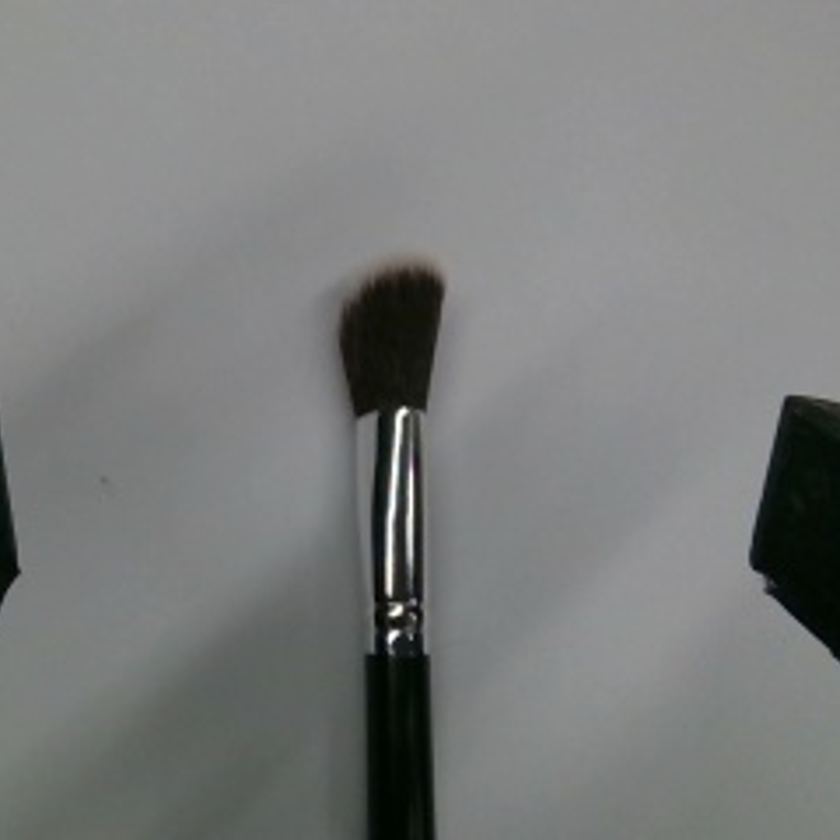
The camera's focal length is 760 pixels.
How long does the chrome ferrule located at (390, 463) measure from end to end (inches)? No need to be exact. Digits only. 2
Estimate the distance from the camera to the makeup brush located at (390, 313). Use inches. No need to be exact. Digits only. 6
